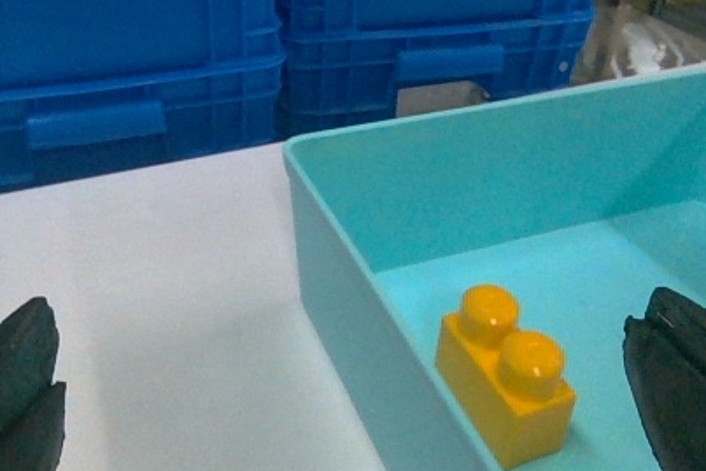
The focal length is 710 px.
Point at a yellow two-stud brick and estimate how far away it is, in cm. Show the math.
Location: (501, 370)
Endpoints: (463, 302), (558, 450)
Apparent size = √((558 - 463)² + (450 - 302)²) = 176 px
Actual size ≈ 7.4 cm
Distance from the camera = focal length · actual size / apparent size = 710 · 7.4 / 176 = 29.9 cm
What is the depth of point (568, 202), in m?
0.45
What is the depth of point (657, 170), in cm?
46.2
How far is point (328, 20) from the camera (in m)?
0.61
